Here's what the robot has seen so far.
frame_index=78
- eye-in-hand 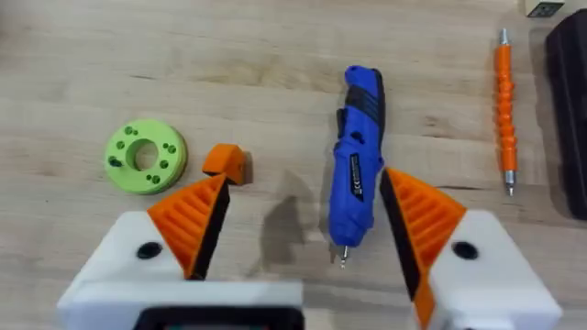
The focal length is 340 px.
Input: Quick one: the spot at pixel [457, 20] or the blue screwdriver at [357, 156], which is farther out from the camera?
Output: The more distant is the spot at pixel [457, 20].
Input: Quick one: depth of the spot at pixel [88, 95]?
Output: Around 42.5 centimeters.
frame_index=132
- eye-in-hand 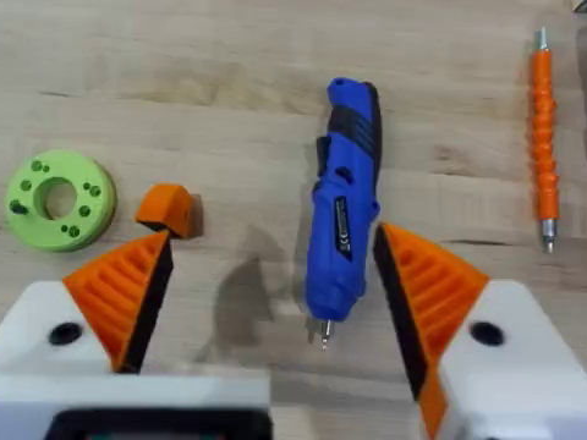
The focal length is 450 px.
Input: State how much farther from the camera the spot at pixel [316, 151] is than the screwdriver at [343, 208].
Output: Around 5.5 centimeters deeper.
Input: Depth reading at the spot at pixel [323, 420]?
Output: The spot at pixel [323, 420] sits about 36.7 centimeters away.
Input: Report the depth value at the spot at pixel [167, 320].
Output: Somewhere near 37.6 centimeters.
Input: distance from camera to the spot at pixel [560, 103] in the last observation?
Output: Somewhere near 42.9 centimeters.
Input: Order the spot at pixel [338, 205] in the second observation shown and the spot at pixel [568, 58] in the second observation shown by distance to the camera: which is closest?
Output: Closer: the spot at pixel [338, 205] in the second observation shown
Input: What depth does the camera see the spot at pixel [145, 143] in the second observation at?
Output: Somewhere near 40.3 centimeters.
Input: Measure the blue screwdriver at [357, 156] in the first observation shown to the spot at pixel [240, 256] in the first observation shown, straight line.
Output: Roughly 17.3 centimeters.
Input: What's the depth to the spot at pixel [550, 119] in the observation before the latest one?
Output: About 40.7 centimeters.
